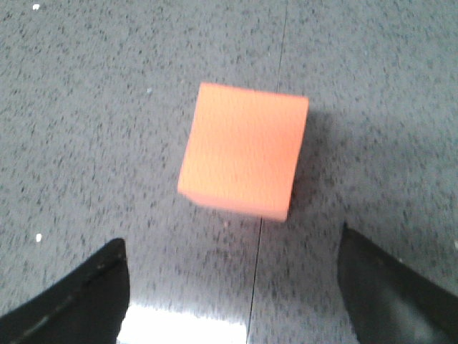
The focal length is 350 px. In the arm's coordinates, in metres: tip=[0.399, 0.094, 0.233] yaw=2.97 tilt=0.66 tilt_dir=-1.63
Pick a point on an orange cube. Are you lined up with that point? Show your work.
Orange cube: pixel (244, 147)
Where the gripper would land if it went straight down: (250, 265)
Gap right in the picture ≈ 0.002 m
Gap up in the picture ≈ 0.059 m
Picture right, in the arm's axes = (cos(yaw), sin(yaw)) = (cos(2.97), sin(2.97)) = (-0.985, 0.171)
Picture up, in the arm's axes = (-sin(yaw), cos(yaw)) = (-0.171, -0.985)
Move = gap right * picture right + gap up * picture up = 0.002 * (-0.985, 0.171) + 0.059 * (-0.171, -0.985) = (-0.012, -0.058) m
New position = tip + move = (0.399, 0.094) + (-0.012, -0.058) = (0.387, 0.036) m
Distance to move = sqrt((-0.012)^2 + (-0.058)^2) = 0.059 m
Lined up (within 0.02 m)? 0.059 >= 0.02, so no
